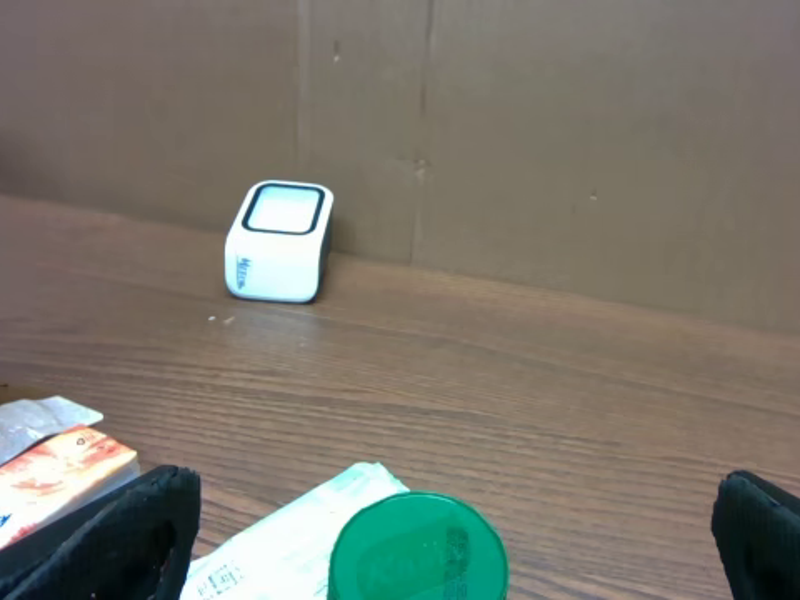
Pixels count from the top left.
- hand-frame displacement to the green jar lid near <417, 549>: Left: 16 mm, down: 98 mm, forward: 72 mm
